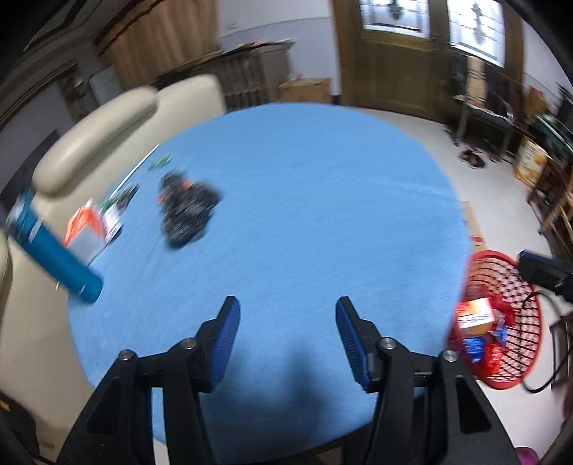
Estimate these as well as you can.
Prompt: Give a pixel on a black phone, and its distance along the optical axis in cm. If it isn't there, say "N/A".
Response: N/A

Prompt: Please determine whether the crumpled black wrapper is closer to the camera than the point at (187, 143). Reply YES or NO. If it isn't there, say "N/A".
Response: YES

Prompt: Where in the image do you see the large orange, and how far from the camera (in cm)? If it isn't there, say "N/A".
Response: N/A

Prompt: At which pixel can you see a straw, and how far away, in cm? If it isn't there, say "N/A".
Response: N/A

